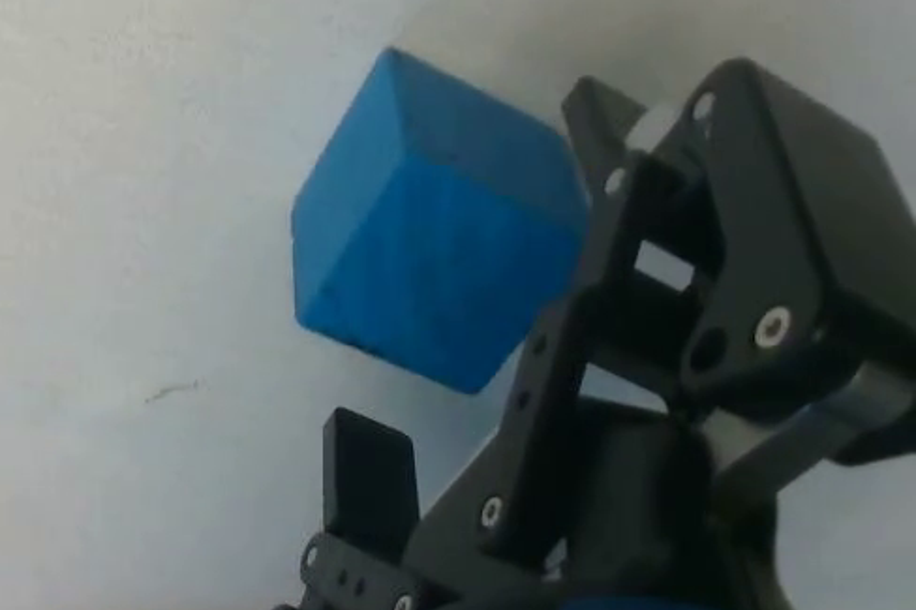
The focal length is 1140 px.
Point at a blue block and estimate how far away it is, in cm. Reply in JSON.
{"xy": [438, 218], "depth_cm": 23.3}
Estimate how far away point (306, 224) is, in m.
0.267
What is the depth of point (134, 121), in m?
0.267
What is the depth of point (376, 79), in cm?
25.3
